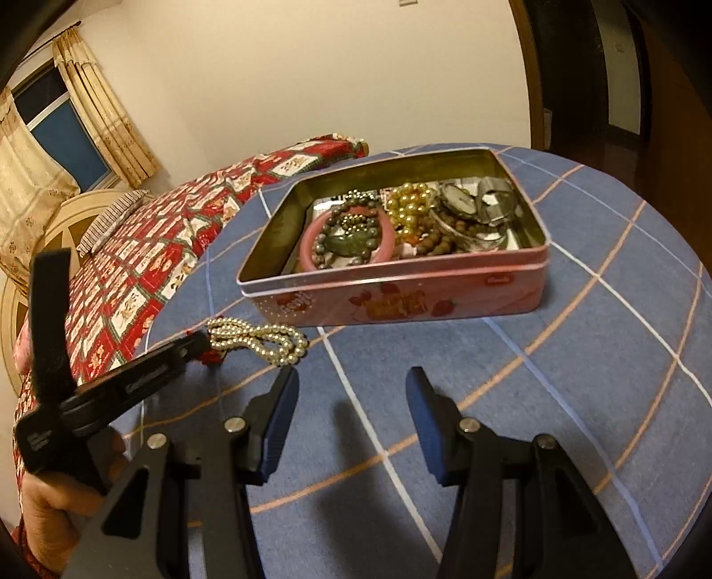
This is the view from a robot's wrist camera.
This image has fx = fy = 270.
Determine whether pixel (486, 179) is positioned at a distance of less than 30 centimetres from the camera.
Yes

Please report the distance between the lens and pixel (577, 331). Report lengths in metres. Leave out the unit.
0.118

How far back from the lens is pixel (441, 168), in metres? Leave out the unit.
0.224

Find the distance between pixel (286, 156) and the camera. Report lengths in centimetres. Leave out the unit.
49.8

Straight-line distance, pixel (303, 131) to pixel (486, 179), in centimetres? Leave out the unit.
157.0

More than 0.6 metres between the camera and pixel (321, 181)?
No

